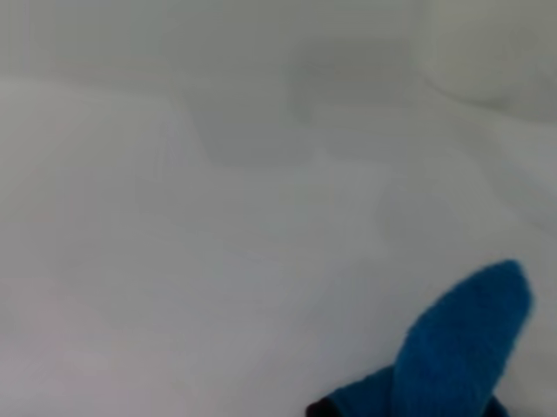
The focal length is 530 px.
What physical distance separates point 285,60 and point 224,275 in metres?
0.11

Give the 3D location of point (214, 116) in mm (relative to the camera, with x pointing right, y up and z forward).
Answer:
(-32, 43, 244)

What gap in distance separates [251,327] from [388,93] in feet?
0.45

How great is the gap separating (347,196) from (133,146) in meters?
0.10

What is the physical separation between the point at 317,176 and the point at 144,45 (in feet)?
0.32

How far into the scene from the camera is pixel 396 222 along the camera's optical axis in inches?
9.68

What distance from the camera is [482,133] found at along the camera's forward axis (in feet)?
0.89

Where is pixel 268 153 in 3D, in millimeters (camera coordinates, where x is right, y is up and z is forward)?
(-7, 26, 245)

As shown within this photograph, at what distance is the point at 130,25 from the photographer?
9.49 inches

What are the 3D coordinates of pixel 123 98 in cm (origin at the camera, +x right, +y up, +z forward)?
(-7.2, 5.0, 23.6)

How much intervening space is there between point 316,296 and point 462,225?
0.263 ft

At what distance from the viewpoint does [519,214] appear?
258 millimetres

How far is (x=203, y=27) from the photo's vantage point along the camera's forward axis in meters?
0.25

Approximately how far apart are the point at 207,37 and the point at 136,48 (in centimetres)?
3.3

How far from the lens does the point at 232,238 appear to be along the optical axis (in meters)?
0.23

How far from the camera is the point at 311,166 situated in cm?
24.7

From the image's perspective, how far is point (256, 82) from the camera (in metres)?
0.25

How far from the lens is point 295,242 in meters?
0.23
